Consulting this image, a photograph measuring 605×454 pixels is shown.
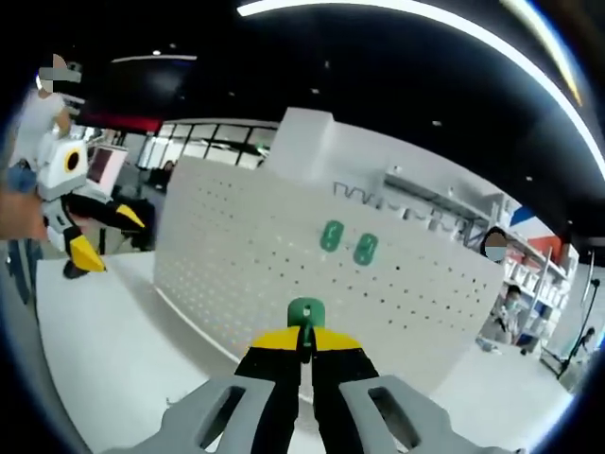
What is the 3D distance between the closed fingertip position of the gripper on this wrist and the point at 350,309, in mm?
166

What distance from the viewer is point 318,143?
258.3cm

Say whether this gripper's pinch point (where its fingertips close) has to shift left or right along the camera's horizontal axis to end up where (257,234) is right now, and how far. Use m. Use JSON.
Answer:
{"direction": "left", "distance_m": 0.089}

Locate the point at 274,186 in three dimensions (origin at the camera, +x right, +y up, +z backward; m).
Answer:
(-0.049, 0.074, -0.311)

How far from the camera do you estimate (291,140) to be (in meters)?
2.68

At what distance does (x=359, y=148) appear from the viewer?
2599 millimetres

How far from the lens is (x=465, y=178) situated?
2.11 m

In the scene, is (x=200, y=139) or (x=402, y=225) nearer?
(x=402, y=225)

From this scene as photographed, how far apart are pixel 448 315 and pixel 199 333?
1.598 feet

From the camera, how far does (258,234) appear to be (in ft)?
1.05

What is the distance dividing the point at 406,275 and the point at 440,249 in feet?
0.21

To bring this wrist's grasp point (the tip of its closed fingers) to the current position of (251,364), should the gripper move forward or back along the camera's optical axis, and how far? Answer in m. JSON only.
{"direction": "back", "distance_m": 0.064}

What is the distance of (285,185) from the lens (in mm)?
305

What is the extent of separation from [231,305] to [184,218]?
0.21m

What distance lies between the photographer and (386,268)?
25.8cm

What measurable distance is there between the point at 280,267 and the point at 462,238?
2.71 metres

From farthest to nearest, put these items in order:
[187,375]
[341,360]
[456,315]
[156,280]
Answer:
1. [156,280]
2. [187,375]
3. [456,315]
4. [341,360]

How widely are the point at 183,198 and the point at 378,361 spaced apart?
497 millimetres

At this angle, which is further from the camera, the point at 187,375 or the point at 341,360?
the point at 187,375

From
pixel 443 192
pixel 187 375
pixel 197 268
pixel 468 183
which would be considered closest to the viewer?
pixel 187 375

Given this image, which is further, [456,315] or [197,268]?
[197,268]

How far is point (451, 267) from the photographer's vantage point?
0.23 m

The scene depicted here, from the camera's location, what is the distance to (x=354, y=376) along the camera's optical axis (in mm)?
60

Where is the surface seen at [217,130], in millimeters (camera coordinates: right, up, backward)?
(-2044, 2413, -3916)

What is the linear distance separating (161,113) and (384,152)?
2.68 metres

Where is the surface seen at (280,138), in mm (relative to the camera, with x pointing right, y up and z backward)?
(-374, 1409, -2732)

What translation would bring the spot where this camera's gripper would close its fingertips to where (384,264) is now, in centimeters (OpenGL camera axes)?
(9.7, 1.3, -13.2)
